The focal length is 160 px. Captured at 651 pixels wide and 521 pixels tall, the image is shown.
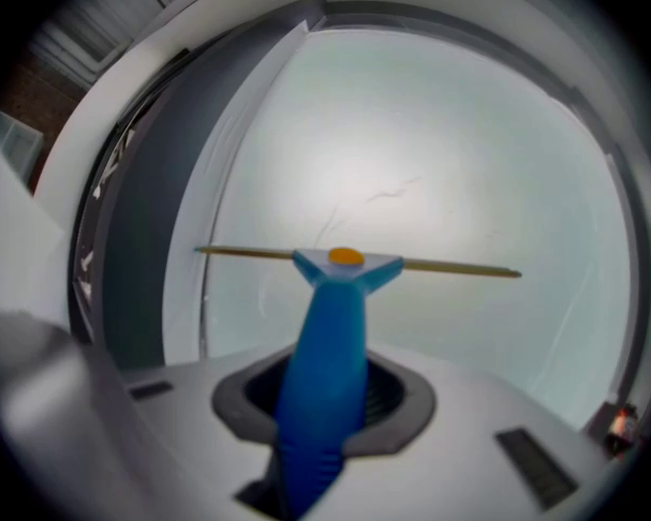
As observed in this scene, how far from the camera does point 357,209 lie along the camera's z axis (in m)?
0.159

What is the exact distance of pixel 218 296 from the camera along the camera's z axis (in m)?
0.176

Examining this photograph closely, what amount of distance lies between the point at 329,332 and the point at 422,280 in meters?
0.118

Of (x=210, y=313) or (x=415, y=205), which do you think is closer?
(x=415, y=205)

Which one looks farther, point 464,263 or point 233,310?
point 233,310

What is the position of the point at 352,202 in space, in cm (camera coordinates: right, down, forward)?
(2.8, -6.1, 16.1)

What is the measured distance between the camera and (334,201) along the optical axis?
164 millimetres

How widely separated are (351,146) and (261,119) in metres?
0.162

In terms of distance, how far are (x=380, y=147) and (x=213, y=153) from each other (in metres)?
0.209

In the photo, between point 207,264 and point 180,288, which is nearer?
point 180,288

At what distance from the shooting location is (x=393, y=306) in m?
0.145

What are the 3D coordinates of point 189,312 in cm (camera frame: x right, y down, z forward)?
(-17.1, 6.5, 16.1)

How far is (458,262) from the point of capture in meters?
0.138

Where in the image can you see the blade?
(449, 269)

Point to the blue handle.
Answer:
(326, 376)

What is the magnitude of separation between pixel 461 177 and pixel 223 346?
35.7 cm

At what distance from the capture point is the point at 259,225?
0.575 ft

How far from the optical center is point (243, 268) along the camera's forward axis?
0.173 meters

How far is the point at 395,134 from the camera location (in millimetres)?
161
